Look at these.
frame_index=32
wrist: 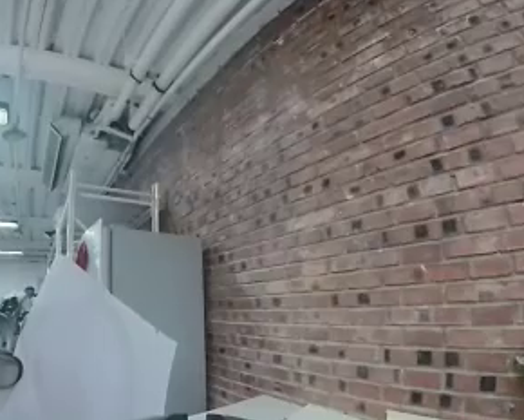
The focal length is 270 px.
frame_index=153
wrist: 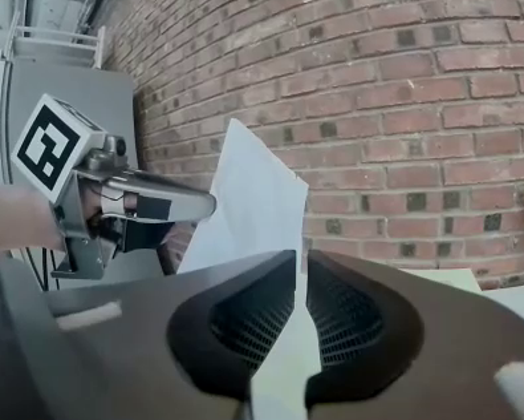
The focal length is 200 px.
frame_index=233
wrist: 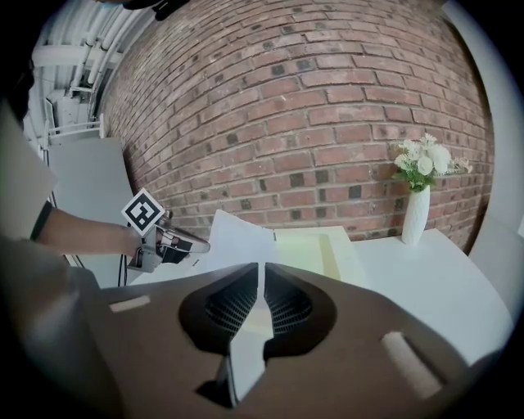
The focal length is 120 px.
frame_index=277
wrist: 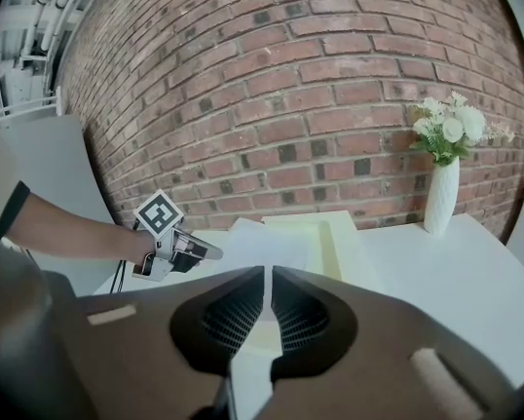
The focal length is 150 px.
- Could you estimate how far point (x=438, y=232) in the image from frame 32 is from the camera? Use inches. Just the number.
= 29.3
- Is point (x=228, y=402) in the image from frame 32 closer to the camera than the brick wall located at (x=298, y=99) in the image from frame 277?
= no
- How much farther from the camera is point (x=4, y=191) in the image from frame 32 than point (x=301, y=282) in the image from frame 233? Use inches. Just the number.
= 105.0
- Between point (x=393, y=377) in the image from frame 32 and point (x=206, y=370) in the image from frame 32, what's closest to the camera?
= point (x=393, y=377) in the image from frame 32
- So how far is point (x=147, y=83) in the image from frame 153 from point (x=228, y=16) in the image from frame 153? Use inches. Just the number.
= 20.2
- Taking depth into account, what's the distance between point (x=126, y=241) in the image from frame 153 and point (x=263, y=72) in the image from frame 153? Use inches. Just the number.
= 18.4
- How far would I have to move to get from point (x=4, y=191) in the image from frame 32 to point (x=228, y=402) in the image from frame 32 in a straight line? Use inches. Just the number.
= 153.0
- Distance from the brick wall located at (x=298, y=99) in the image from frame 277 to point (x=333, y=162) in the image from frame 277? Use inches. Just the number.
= 6.5
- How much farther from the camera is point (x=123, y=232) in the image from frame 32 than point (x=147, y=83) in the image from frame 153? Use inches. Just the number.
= 13.3
